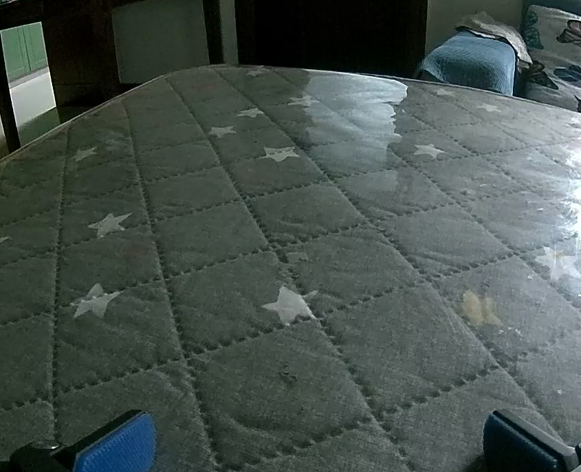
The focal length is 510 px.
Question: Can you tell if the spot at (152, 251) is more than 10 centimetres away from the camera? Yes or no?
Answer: yes

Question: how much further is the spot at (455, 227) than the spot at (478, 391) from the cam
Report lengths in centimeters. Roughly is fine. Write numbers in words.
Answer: ten centimetres

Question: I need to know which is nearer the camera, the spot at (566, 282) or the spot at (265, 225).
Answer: the spot at (566, 282)

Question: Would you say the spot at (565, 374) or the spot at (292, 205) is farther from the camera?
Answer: the spot at (292, 205)

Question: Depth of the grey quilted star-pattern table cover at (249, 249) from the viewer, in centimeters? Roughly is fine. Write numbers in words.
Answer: twenty-six centimetres

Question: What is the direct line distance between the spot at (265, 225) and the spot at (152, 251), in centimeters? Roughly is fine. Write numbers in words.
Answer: six centimetres

